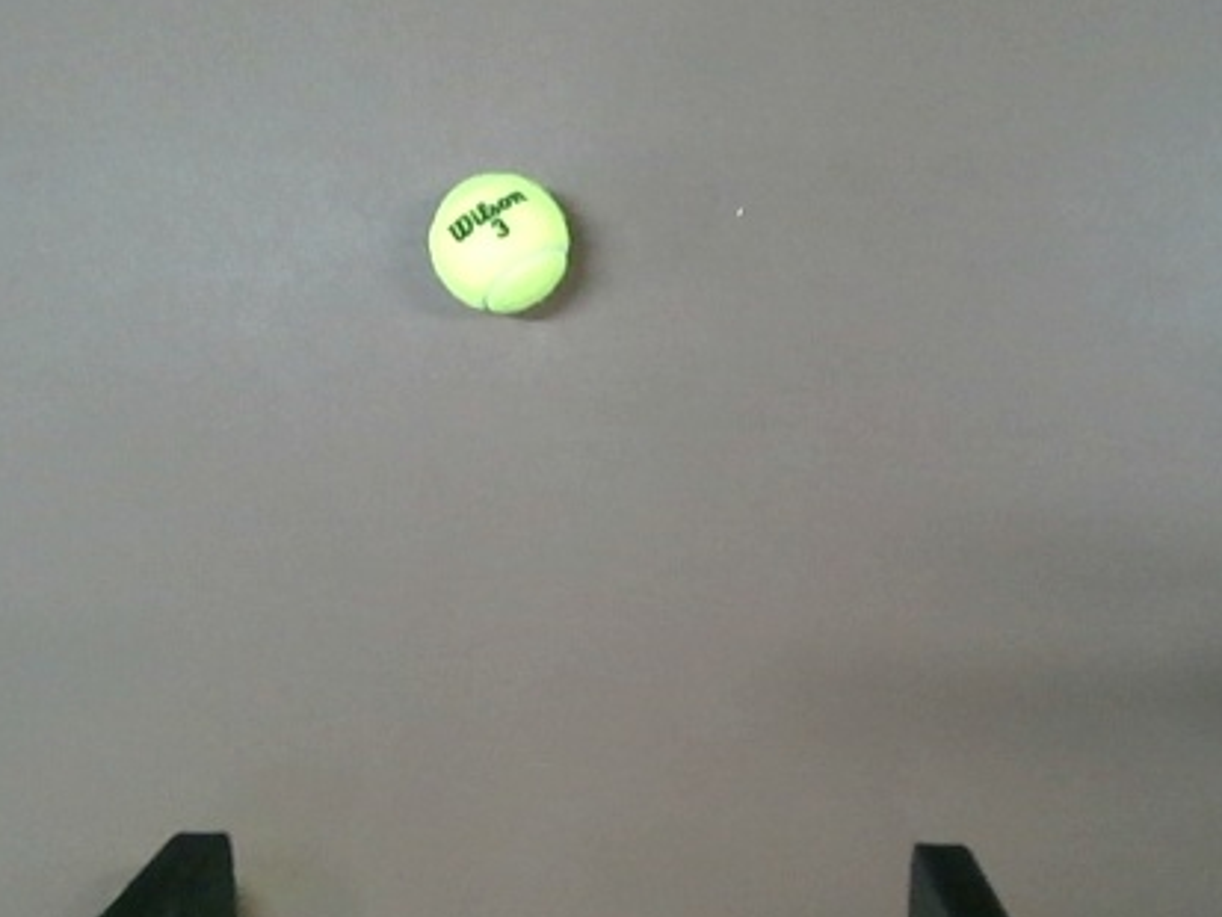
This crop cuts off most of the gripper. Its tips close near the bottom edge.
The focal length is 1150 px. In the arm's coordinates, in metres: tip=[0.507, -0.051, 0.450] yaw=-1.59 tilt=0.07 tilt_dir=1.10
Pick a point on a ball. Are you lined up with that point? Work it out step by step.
Ball: at (501, 238)
Spot straight below the gripper: (680, 539)
Gap right in the image ~ -0.081 m
Gap up in the image ~ 0.155 m
Image right, in the arm's axes = (cos(yaw), sin(yaw)) = (cos(-1.59), sin(-1.59)) = (-0.019, -1.000)
Image up, in the arm's axes = (-sin(yaw), cos(yaw)) = (1.000, -0.019)
Move = gap right * image right + gap up * image up = -0.081 * (-0.019, -1.000) + 0.155 * (1.000, -0.019) = (0.157, 0.078) m
New position = tip + move = (0.507, -0.051) + (0.157, 0.078) = (0.664, 0.027) m
Distance to move = sqrt(0.157**2 + 0.078**2) = 0.175 m
Lined up (within 0.02 m)? 0.175 >= 0.02, so no
